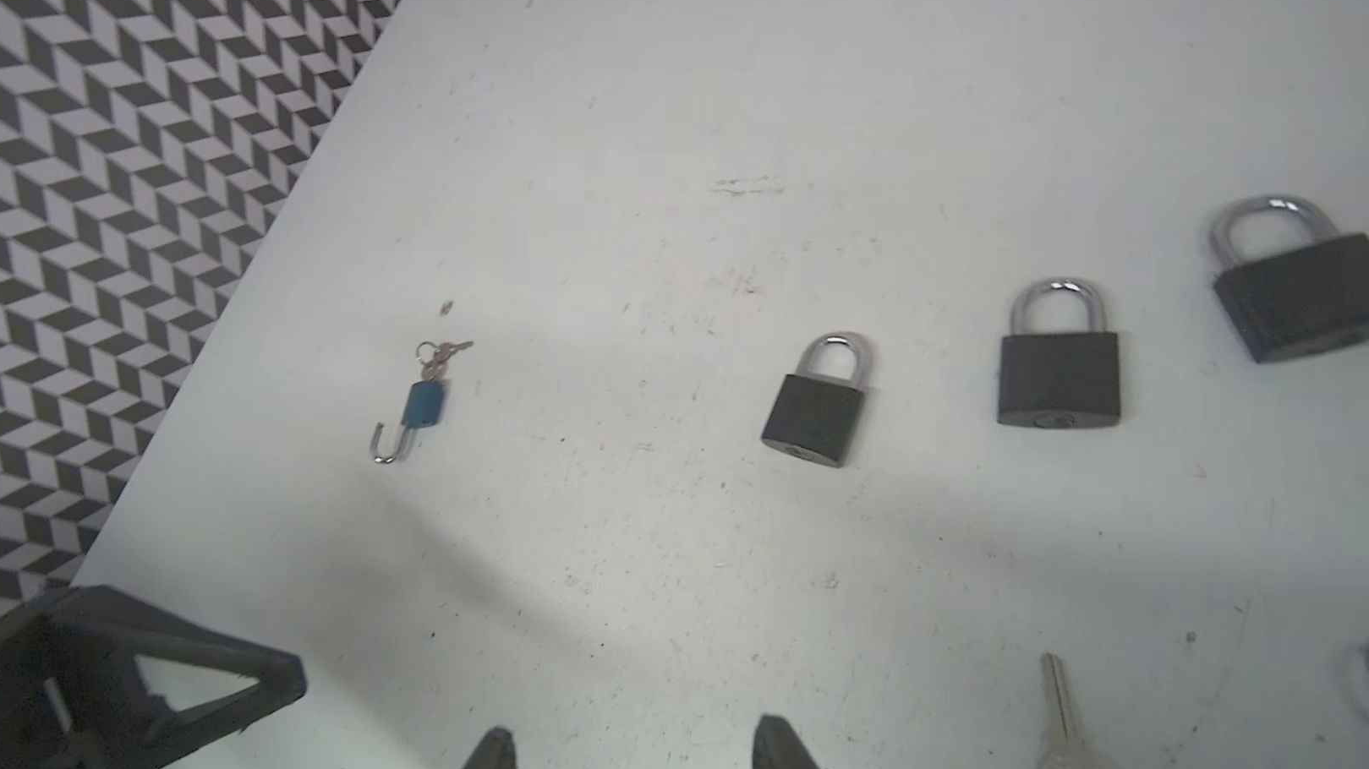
**Along the image's horizontal, which way should someone push the black padlock @ (x=813, y=411) to move it toward the dark padlock @ (x=1061, y=368), right or left?**
Right

**To close the gap between the black padlock @ (x=813, y=411) and the dark padlock @ (x=1061, y=368) by moving only the dark padlock @ (x=1061, y=368), which way should the arm slide it in the image, left or right?**
Left

